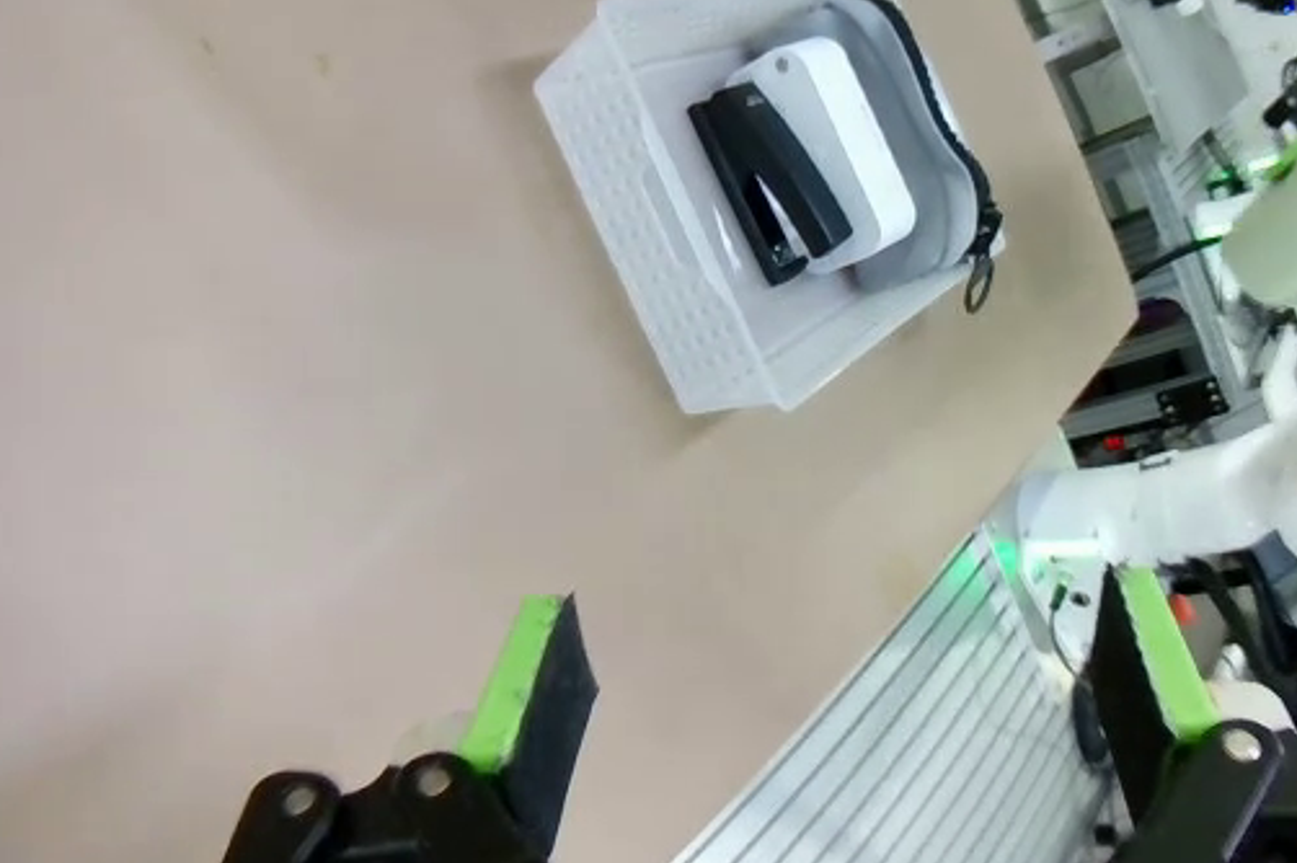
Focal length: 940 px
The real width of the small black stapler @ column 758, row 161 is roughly 5 cm.
